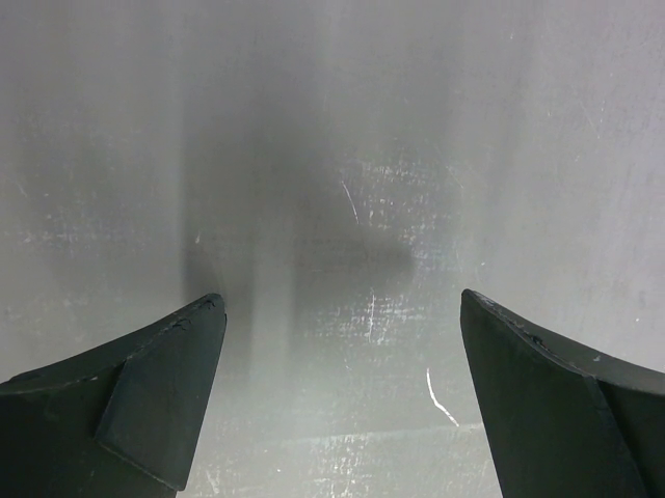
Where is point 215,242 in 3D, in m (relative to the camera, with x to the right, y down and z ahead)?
(-0.044, -0.003, 0.145)

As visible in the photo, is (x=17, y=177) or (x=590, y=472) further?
(x=17, y=177)

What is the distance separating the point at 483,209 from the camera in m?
0.17

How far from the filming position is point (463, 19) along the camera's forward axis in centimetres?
14.6

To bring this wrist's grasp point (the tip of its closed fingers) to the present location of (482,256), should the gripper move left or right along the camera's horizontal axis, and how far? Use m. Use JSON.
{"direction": "right", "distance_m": 0.062}

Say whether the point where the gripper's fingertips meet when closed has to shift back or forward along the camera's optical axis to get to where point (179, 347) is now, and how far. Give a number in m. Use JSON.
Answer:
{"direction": "back", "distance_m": 0.040}

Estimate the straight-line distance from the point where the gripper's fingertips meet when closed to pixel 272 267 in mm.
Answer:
29

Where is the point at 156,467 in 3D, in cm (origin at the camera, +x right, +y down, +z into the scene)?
(-4.3, 5.2, 9.6)

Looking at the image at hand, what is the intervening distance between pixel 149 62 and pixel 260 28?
1.43 inches

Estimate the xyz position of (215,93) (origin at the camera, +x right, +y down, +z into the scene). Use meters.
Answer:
(-0.040, -0.051, 0.132)

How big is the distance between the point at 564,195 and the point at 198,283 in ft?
0.52

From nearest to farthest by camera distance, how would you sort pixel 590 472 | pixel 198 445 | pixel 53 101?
pixel 590 472 → pixel 53 101 → pixel 198 445

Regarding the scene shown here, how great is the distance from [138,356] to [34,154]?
0.265 ft

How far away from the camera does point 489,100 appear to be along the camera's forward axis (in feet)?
0.52

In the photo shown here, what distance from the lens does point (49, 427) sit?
0.202 feet

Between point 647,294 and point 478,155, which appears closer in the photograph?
point 478,155

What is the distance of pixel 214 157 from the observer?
0.14 meters

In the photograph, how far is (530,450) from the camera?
93mm

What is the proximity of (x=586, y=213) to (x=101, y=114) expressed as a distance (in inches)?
7.85

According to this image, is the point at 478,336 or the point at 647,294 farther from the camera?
the point at 647,294

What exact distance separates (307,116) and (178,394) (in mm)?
97

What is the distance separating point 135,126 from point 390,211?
0.09 metres

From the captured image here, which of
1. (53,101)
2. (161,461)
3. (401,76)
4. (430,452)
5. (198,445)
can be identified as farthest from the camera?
(430,452)

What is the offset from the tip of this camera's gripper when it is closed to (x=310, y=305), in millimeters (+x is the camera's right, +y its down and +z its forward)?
(-12, 3, 13)

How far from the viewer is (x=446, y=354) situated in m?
0.19

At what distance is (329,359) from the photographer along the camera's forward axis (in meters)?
0.17

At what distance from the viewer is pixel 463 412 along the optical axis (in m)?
0.20
